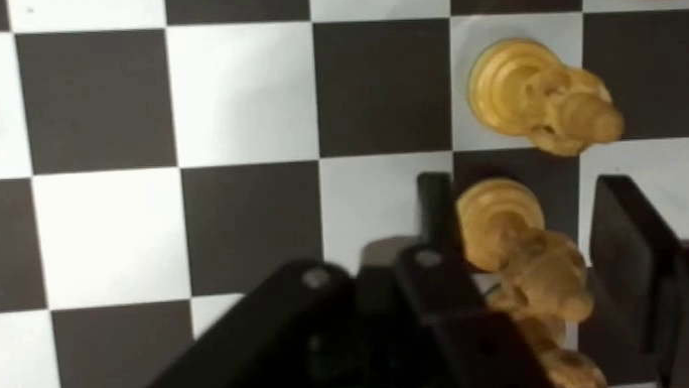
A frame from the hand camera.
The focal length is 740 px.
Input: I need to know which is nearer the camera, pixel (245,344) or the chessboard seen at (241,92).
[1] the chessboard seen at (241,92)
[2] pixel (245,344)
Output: [2] pixel (245,344)
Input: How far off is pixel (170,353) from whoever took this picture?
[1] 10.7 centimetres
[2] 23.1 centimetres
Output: [2] 23.1 centimetres
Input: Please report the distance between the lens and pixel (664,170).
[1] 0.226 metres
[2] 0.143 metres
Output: [1] 0.226 metres
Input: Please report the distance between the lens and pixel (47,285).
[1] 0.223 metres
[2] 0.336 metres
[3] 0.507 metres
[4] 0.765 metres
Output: [1] 0.223 metres
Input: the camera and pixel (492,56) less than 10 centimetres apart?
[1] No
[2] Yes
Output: [1] No
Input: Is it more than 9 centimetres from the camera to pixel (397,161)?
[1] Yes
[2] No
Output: [1] Yes
